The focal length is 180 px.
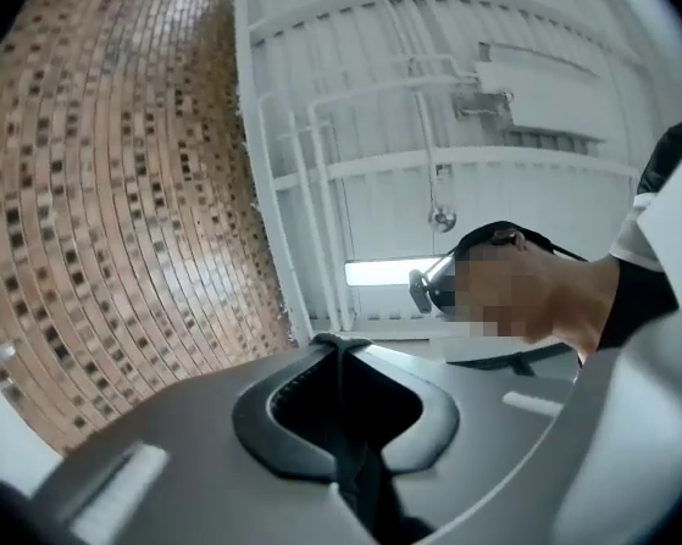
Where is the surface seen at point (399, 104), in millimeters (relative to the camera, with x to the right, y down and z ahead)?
(507, -1401, 1156)

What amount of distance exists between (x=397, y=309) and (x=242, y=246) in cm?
161.9

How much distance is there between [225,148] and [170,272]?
2.800 feet

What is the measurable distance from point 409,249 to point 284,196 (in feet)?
4.324

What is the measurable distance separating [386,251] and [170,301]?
5.379ft

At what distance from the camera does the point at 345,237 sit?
1.747 metres

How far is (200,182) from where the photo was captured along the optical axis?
0.786m

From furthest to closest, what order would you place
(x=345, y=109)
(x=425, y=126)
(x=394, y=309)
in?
(x=394, y=309), (x=345, y=109), (x=425, y=126)

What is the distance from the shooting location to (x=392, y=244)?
1.673 m

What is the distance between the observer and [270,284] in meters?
1.434

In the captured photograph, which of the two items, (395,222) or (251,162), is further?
(395,222)

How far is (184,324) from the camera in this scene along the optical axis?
0.721 meters

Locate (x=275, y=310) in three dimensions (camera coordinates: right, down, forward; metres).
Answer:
(-0.549, 0.323, 1.488)

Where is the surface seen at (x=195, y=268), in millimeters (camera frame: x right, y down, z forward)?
(-742, -7, 797)

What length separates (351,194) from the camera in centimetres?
157.4

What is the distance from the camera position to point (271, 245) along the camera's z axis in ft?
4.735

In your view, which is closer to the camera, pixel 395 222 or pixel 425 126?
pixel 425 126

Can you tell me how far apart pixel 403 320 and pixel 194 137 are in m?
2.354

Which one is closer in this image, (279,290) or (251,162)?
(251,162)

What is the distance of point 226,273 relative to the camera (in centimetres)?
100.3

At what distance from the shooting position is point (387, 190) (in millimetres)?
1498

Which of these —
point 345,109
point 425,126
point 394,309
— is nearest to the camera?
point 425,126

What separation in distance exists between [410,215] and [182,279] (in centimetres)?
169.3
